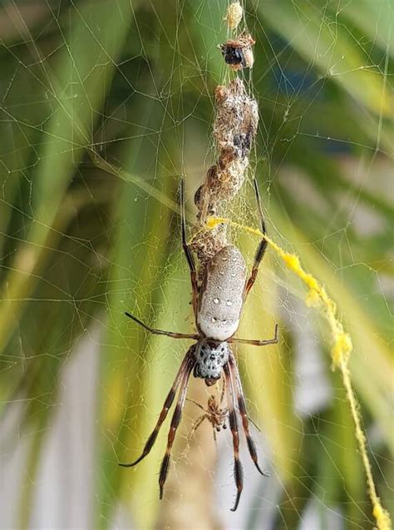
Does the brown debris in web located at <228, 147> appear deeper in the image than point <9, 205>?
No
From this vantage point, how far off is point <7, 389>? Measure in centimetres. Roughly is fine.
24
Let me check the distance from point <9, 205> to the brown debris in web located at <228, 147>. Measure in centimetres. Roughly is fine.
6
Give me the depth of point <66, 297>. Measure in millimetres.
233
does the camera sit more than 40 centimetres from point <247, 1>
No
